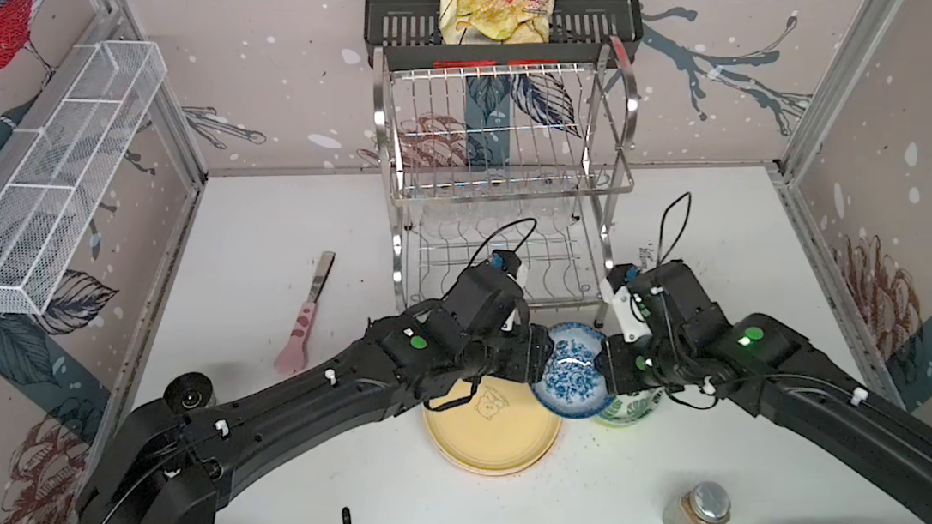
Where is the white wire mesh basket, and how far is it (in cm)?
(14, 258), 71.3 cm
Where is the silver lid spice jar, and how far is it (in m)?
(697, 514), 0.727 m
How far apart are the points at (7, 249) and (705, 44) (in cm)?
107.2
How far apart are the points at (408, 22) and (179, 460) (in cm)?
70.8
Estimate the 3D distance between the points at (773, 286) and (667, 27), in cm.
47.4
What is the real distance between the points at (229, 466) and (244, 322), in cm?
62.2
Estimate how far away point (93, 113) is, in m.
0.885
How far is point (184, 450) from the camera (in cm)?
45.4
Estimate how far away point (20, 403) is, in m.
0.798
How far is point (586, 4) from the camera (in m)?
0.946
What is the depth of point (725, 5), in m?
1.010
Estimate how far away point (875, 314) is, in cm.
102.8
